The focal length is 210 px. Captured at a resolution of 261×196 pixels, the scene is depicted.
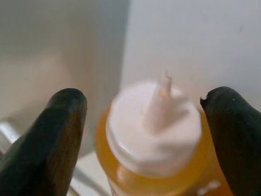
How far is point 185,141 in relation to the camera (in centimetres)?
8.1

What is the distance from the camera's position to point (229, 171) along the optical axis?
0.074 meters

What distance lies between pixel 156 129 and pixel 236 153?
1.13 inches

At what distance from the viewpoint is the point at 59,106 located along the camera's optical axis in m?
0.077

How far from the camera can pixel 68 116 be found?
7.4cm

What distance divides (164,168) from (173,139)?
1.2cm

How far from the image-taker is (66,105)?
0.078m

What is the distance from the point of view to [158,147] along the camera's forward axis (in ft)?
0.257

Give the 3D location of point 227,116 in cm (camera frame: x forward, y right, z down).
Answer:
(7.7, 3.6, 0.7)

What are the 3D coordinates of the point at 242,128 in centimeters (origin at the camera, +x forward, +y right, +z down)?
(7.1, 3.8, 1.0)

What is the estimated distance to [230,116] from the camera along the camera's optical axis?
2.99 inches

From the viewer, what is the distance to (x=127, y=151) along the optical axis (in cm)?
7.9

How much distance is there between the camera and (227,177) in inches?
3.02

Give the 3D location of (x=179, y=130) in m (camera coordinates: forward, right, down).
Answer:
(0.082, 0.019, 0.013)
